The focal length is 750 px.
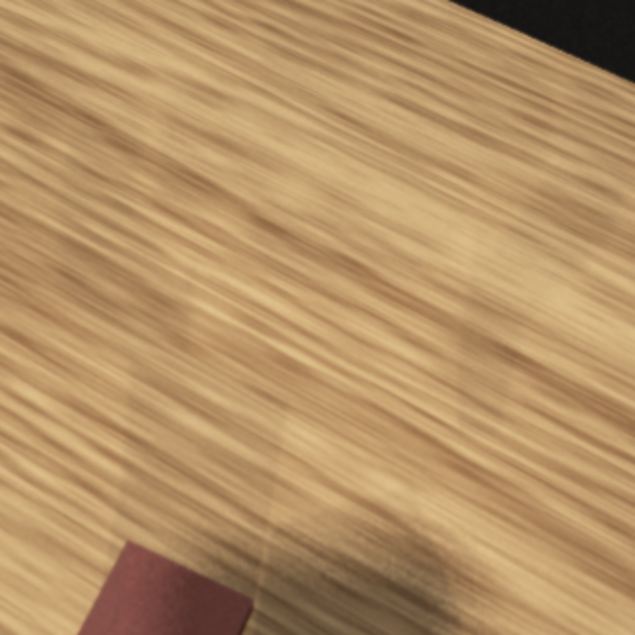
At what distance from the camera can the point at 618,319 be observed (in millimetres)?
227

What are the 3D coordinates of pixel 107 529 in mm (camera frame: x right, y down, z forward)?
(-53, 54, 189)

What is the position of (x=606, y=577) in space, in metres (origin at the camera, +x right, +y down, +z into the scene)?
(0.074, 0.067, 0.194)

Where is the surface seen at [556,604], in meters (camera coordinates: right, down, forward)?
(0.060, 0.073, 0.190)

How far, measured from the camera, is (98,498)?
192 millimetres

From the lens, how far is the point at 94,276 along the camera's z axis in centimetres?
21.9

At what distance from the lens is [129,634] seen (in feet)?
0.50

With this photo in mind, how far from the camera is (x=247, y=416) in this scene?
0.20m

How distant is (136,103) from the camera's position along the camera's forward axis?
24.7cm

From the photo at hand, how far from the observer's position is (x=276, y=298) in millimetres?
221

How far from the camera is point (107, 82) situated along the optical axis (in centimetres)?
25.0

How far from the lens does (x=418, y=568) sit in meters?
0.19
